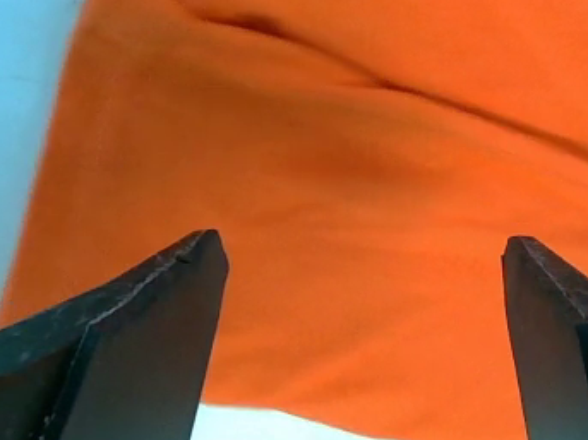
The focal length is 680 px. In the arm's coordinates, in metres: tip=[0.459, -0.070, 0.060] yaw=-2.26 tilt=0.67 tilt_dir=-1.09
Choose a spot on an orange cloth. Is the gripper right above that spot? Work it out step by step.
Orange cloth: pixel (422, 9)
Going straight down, the gripper lands at: (319, 191)
Offset right in the picture ≈ 0.029 m
Offset up in the picture ≈ 0.050 m
Picture right, in the arm's axes = (cos(yaw), sin(yaw)) = (cos(-2.26), sin(-2.26)) = (-0.636, -0.772)
Picture up, in the arm's axes = (-sin(yaw), cos(yaw)) = (0.772, -0.636)
Move = offset right * picture right + offset up * picture up = 0.029 * (-0.636, -0.772) + 0.050 * (0.772, -0.636) = (0.020, -0.054) m
Goal = tip + move = (0.459, -0.070) + (0.020, -0.054) = (0.479, -0.124) m
Distance to move = sqrt(0.020^2 + (-0.054)^2) = 0.058 m
Lined up (within 0.02 m)? 0.058 >= 0.02, so no
